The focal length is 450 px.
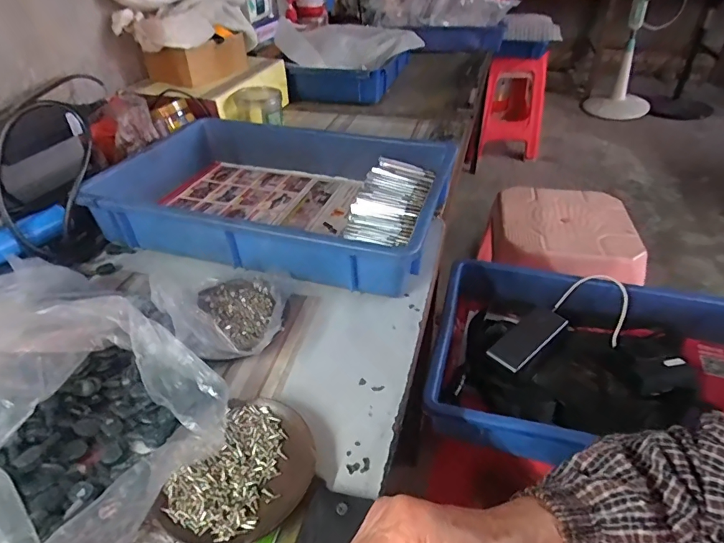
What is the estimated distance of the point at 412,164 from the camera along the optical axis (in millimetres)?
689

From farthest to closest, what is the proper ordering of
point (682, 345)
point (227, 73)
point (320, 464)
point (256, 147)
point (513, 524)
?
1. point (227, 73)
2. point (256, 147)
3. point (682, 345)
4. point (320, 464)
5. point (513, 524)

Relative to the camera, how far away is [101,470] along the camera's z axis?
0.346 m

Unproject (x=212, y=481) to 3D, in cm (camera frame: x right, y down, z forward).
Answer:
(-10.8, 15.2, 32.8)

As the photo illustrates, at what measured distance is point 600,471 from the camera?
0.289 m

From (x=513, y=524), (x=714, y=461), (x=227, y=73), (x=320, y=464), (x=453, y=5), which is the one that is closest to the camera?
(x=513, y=524)

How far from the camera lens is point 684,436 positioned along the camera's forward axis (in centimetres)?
32.4

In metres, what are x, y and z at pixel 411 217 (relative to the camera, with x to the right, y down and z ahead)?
(0.065, -0.069, 0.575)

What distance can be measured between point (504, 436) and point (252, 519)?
29.3 cm

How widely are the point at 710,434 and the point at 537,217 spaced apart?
29.07 inches

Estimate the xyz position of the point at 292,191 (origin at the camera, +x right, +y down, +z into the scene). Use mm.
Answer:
(-108, -126, 707)

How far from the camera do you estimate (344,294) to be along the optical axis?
51.2cm

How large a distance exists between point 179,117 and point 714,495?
2.632ft

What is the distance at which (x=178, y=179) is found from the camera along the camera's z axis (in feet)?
2.406

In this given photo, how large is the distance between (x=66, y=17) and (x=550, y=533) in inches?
36.31

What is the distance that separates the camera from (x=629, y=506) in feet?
0.854

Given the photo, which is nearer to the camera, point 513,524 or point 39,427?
point 513,524

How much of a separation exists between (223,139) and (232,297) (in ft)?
1.281

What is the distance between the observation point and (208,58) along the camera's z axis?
83.4 cm

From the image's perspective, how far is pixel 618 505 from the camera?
0.261 metres

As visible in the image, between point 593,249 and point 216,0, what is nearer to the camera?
point 216,0

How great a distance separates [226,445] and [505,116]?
100.92 inches

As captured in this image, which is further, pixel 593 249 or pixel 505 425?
pixel 593 249
